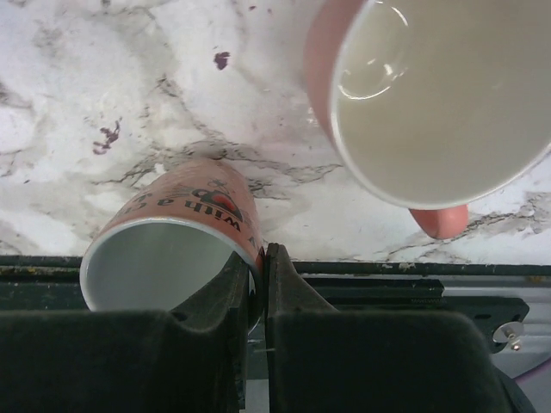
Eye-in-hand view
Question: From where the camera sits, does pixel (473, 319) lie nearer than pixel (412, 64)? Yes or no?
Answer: No.

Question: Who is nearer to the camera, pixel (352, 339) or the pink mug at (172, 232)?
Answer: pixel (352, 339)

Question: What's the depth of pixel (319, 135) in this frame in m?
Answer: 0.211

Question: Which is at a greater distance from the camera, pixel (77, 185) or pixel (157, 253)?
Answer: pixel (77, 185)

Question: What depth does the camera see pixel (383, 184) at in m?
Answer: 0.116

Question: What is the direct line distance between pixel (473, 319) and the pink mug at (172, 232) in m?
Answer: 0.283

